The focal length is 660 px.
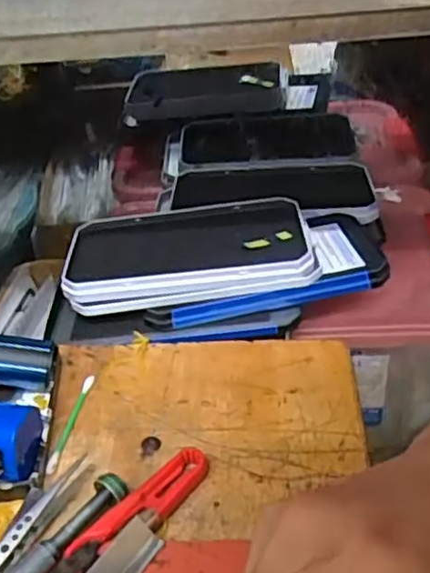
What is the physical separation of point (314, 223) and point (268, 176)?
10.1 cm

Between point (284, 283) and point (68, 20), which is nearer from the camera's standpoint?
point (68, 20)

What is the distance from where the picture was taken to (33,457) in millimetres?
344

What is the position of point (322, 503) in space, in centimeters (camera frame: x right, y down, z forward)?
(3.0, 6.1, 19.0)

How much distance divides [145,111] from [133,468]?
44.9cm

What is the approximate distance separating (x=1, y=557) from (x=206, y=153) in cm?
40.8

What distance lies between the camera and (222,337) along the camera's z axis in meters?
0.434

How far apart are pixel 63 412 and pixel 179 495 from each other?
95 mm

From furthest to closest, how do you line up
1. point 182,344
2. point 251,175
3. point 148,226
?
point 251,175 > point 148,226 > point 182,344

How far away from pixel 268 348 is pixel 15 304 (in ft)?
0.927

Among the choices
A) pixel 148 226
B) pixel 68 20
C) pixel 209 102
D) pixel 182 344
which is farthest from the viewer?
pixel 209 102

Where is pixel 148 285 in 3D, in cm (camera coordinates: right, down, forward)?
(-4.6, -0.1, 44.3)

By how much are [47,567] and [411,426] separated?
1.121ft

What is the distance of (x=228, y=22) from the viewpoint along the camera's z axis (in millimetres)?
306

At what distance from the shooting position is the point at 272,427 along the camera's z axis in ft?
1.226

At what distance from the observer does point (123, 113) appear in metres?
0.709

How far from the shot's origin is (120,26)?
0.309m

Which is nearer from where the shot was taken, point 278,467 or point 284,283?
point 278,467

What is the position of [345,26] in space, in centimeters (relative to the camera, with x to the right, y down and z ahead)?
(6.2, -12.3, 30.7)

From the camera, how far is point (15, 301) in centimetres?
60.2

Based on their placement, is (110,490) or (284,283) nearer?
(110,490)

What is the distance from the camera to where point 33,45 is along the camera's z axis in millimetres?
316

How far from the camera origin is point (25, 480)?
1.102 ft
